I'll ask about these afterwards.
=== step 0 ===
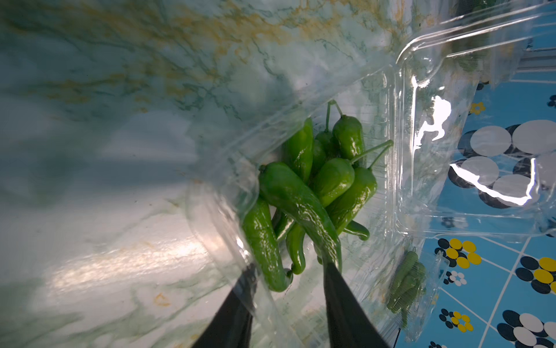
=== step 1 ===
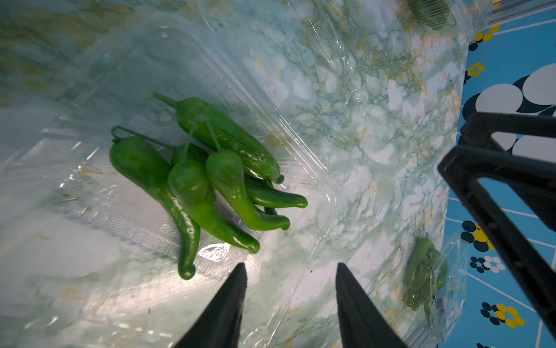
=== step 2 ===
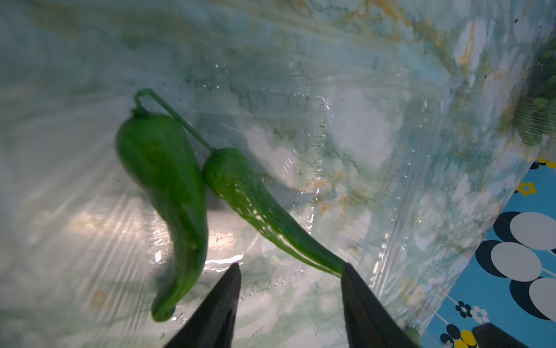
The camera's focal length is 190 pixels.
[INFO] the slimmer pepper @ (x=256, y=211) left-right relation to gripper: Left.
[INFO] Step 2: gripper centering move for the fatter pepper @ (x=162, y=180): Left 0.05 meters and up 0.05 meters.
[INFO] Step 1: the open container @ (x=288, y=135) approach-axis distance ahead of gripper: 0.13 meters.
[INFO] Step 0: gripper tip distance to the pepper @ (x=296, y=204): 0.04 meters.
